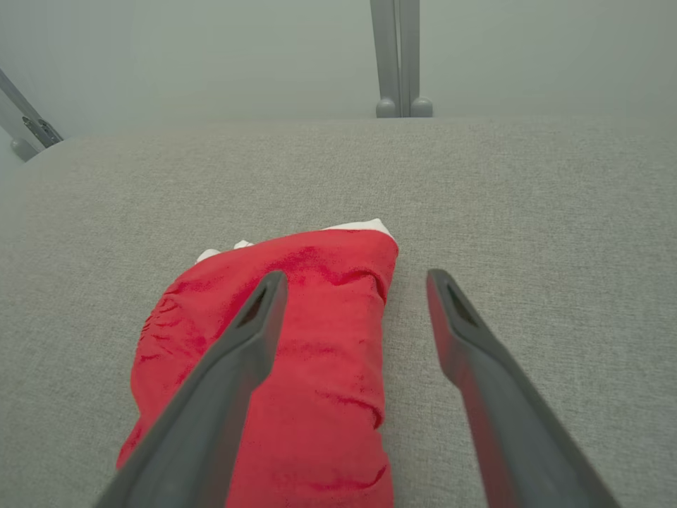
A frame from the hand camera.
500 mm — is point (637, 125) closer than that to the camera?
Answer: yep
the depth at point (257, 483)? Report lengths in millimeters.
Answer: Point (257, 483) sits about 151 mm away.
Please estimate how far point (442, 175) lies from point (637, 125). Report lengths in millimeters.
Answer: About 207 mm, straight-line.
How far from point (197, 201) is point (235, 109)? Report lengths in millimeters.
Answer: Roughly 519 mm.
Does the gap between the lens and point (442, 175) exceed 200 mm?
Answer: yep
Is point (235, 109) nearer to the point the photo was taken from than point (197, 201)?
Answer: nope
is point (100, 38) further away than 300 mm from cam
Answer: yep
How far would I have to move to get from point (257, 483) to point (536, 42) in a straight line? Report lengths in millimeters.
Answer: Straight line: 664 mm.
